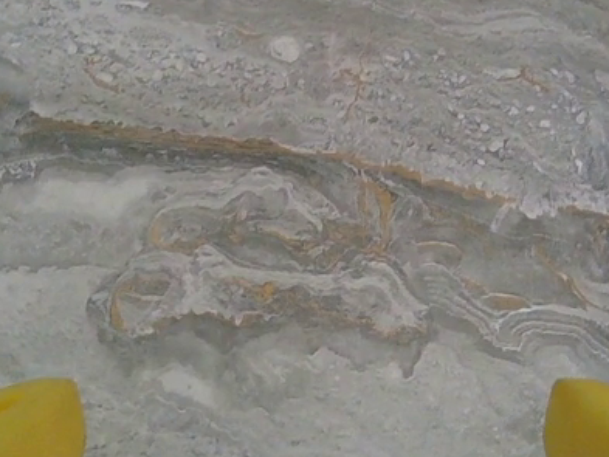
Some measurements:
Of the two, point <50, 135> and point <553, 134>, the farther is point <553, 134>.
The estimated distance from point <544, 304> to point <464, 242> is thirty-five millimetres.
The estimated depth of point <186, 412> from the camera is one hundred eighty-two millimetres.
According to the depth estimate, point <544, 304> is two hundred nine millimetres from the camera.
